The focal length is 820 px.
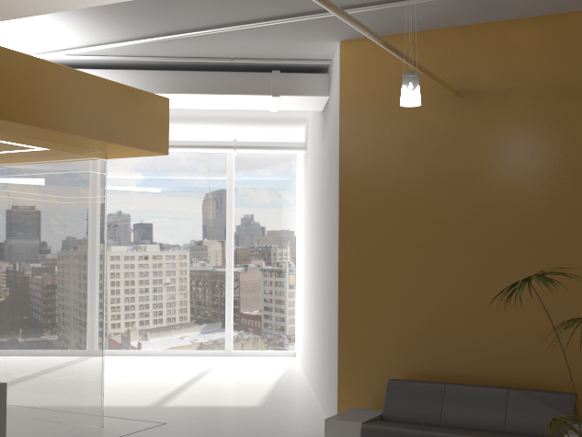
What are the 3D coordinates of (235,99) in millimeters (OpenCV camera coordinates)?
(-725, -1555, 10755)

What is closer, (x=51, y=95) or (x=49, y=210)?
(x=51, y=95)

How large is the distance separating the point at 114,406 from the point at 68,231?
3.07 m

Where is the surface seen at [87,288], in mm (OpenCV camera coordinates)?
(-2354, 811, 9410)

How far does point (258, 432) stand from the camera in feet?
30.8

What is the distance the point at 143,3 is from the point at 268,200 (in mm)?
9479

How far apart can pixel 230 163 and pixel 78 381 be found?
28.4 feet

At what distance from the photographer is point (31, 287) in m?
8.63

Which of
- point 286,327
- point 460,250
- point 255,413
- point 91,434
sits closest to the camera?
point 460,250

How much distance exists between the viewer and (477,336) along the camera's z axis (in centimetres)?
846

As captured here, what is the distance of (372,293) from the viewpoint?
902 centimetres

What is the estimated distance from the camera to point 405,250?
8876mm

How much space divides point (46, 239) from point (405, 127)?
4098 mm

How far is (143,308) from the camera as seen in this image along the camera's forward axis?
17057 millimetres

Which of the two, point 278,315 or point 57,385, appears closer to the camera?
point 57,385

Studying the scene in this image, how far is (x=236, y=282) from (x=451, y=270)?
357 inches

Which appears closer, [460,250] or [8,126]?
[8,126]

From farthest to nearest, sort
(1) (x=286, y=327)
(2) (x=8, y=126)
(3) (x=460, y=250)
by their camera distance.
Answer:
(1) (x=286, y=327)
(3) (x=460, y=250)
(2) (x=8, y=126)

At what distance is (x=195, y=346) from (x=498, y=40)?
34.6ft

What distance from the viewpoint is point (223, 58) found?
400 inches

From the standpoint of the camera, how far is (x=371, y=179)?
358 inches

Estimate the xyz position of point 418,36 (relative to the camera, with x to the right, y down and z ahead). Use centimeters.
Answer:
(139, -198, 894)

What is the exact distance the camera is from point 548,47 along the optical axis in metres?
8.30
